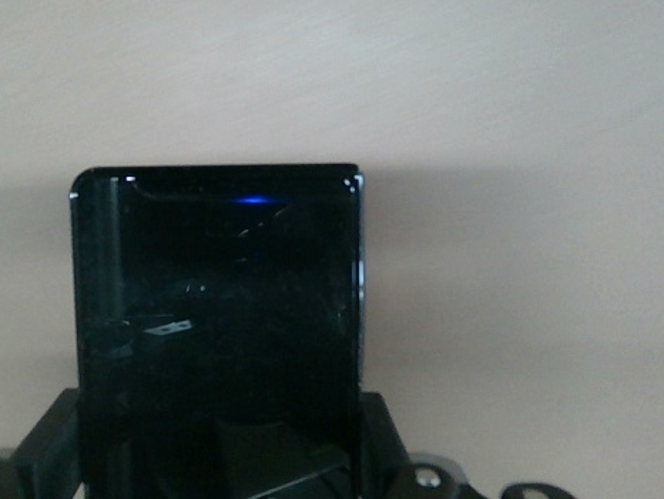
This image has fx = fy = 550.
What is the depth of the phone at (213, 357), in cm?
13.2
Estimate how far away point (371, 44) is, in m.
0.179
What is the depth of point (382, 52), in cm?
18.0
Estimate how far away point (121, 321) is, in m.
0.131
